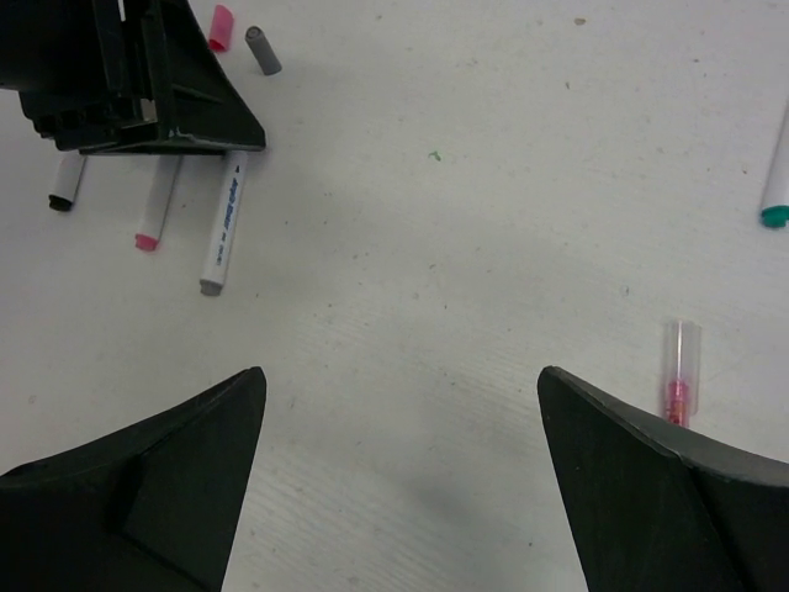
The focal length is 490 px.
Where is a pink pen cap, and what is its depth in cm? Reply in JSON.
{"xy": [683, 333], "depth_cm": 23.9}
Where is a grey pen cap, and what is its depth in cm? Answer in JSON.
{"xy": [259, 43], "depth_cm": 29.6}
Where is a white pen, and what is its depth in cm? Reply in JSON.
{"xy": [215, 270], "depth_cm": 28.4}
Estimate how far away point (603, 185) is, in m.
0.266
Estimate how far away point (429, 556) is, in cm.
22.9
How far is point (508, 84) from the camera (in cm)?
29.2
